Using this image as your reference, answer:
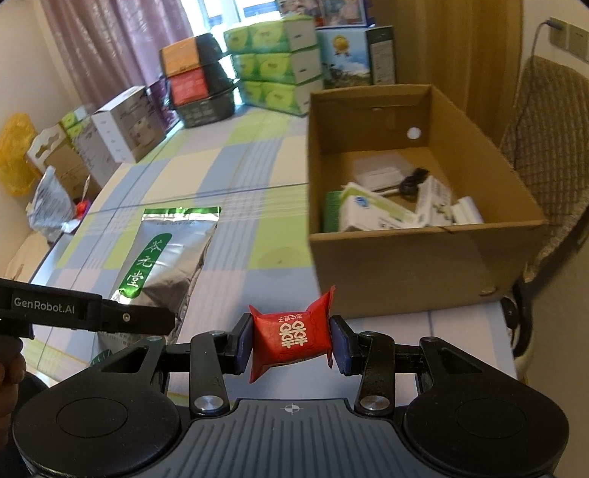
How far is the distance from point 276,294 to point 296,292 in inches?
0.91

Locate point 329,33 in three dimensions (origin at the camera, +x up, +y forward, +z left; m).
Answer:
(0.483, 0.535, -0.083)

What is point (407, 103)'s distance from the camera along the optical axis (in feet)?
1.35

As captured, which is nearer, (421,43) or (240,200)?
(240,200)

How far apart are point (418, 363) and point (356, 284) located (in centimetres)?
16.4

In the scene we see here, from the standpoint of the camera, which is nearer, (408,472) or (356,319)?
(408,472)

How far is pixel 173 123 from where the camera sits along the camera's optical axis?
77.8 cm

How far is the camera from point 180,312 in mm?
186

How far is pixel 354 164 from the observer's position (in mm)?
471

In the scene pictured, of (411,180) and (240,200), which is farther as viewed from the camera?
(240,200)

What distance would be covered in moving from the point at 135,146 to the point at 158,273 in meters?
0.65

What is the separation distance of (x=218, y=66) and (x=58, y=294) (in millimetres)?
732

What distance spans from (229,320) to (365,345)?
254mm

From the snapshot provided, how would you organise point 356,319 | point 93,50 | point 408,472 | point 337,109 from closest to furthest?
point 408,472
point 356,319
point 337,109
point 93,50

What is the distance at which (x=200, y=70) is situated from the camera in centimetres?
61.1

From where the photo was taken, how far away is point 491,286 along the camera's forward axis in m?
0.24

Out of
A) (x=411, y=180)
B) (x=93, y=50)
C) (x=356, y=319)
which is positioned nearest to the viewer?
(x=356, y=319)

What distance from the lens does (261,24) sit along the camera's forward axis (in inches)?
19.95

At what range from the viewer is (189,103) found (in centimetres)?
67.0

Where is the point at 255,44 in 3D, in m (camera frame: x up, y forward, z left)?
(0.474, 0.568, 0.092)

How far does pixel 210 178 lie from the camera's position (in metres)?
0.54

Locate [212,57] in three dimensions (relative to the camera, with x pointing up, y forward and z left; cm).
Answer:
(47.1, 60.1, 20.9)

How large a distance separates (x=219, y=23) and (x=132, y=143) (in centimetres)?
128.7
